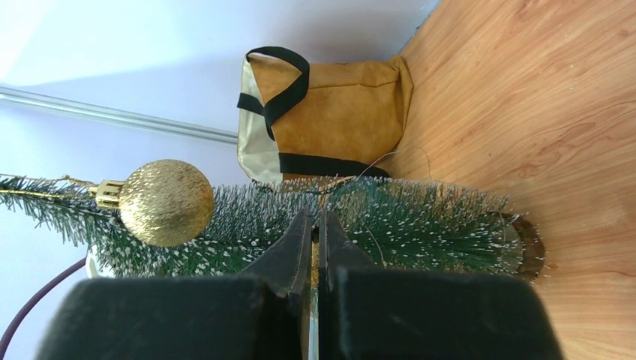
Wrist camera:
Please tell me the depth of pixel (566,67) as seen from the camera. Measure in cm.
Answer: About 31.5cm from the camera.
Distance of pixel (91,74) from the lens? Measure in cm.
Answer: It's 80.5cm away.
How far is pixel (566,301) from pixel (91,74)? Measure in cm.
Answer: roughly 101.6cm
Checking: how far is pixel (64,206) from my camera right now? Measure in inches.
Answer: About 5.5in from the camera.
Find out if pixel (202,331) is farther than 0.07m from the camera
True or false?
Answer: False.
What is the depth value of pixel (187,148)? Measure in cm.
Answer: It's about 99.7cm away.
